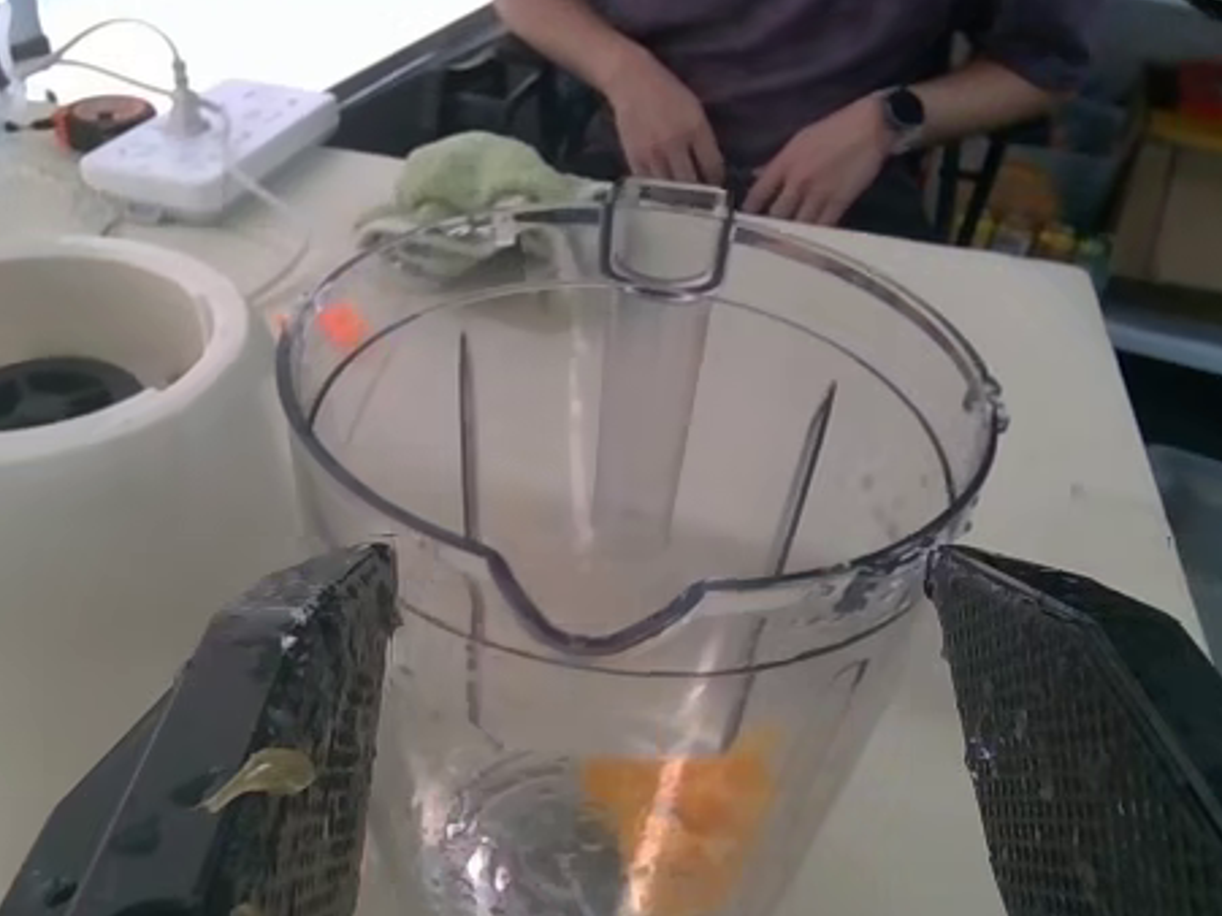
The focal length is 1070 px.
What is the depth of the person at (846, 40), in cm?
103.8
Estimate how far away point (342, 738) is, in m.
0.083
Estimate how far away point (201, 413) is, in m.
0.230
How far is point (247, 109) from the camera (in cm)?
71.1
